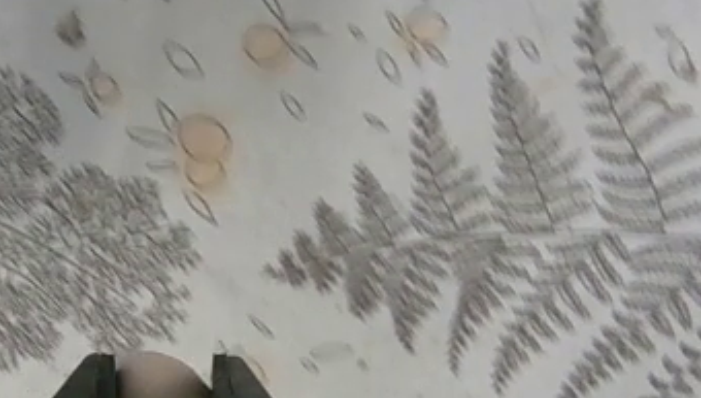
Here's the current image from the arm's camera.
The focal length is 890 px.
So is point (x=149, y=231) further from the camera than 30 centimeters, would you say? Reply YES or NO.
NO

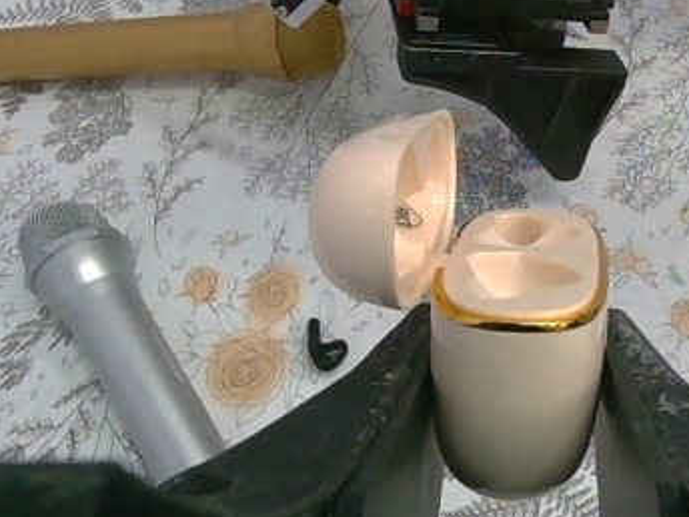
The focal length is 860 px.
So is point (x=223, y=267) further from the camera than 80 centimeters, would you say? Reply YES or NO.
NO

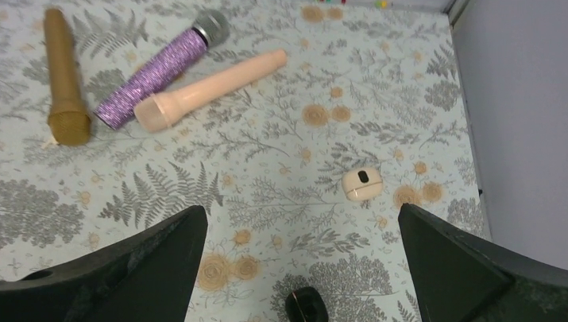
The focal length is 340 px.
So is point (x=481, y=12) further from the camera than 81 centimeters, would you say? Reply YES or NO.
NO

